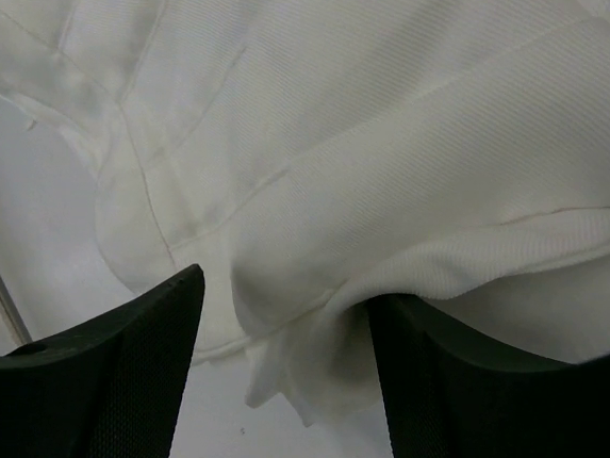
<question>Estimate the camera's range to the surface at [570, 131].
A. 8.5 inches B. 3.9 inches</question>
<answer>B</answer>
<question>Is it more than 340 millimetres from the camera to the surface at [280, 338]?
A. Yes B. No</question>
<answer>B</answer>
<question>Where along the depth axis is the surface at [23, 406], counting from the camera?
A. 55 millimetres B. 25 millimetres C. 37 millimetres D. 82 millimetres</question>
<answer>A</answer>
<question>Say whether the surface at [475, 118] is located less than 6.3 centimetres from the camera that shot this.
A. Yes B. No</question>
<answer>B</answer>
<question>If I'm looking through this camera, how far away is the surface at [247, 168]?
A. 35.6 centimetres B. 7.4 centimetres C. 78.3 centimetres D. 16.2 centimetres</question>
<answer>D</answer>
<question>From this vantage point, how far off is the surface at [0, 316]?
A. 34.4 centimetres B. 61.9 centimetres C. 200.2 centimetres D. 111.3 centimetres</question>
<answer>A</answer>
